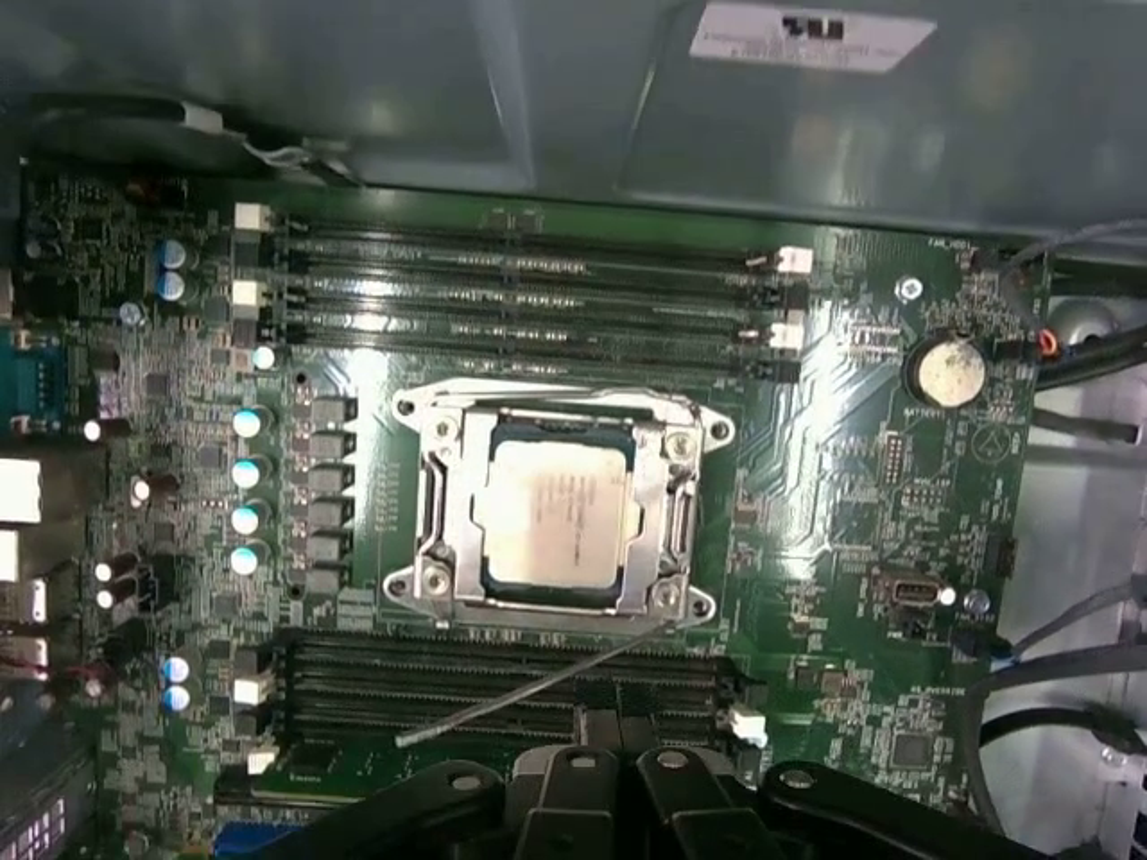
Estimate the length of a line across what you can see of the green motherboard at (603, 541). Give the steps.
Physical size: about 28.4 cm
Edge pixels: (98, 508), (1010, 568)
Apparent size = sqrt((1010 - 98)^2 + (568 - 508)^2) = 914 px
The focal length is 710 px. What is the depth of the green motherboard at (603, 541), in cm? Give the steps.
Depth = focal length * physical size / apparent size = 710 * 28.4 / 914 = 22.1 cm
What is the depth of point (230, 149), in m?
0.185
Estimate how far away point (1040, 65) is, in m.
0.099
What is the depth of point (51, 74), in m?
0.139
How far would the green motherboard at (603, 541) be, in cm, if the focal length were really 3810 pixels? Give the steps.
Depth = focal length * physical size / apparent size = 3810 * 28.4 / 914 = 118.4 cm
